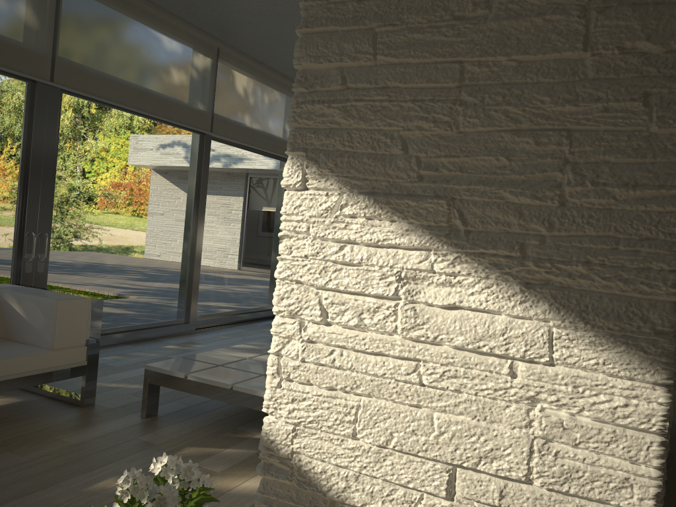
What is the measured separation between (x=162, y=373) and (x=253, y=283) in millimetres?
3983

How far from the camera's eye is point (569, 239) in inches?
36.2

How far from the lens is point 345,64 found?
110cm

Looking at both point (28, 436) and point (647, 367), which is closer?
point (647, 367)

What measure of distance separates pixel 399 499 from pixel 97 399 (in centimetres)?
308

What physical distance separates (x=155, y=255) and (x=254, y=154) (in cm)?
203

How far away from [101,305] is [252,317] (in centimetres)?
381

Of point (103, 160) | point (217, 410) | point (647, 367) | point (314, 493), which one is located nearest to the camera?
point (647, 367)

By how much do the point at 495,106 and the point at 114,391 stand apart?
352 cm

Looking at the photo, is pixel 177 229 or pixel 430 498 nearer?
pixel 430 498

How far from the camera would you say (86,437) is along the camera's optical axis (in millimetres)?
2983

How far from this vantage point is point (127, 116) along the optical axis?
16.8 ft

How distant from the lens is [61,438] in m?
2.94

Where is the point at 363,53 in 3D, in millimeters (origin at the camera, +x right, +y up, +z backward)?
(47, 356, -1080)

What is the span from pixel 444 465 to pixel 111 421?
2740 millimetres

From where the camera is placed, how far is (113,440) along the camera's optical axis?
2.97 metres

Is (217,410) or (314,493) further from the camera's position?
(217,410)

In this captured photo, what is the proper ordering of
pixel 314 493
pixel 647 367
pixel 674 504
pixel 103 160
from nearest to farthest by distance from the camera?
pixel 647 367 < pixel 314 493 < pixel 674 504 < pixel 103 160

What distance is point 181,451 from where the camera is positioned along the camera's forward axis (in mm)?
2907

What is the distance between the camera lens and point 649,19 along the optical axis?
0.87 m

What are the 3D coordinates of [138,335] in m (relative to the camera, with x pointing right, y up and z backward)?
(-1.85, -0.83, -5.42)

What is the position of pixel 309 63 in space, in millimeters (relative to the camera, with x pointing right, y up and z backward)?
(-54, 351, -1127)

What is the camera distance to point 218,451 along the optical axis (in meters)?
2.95
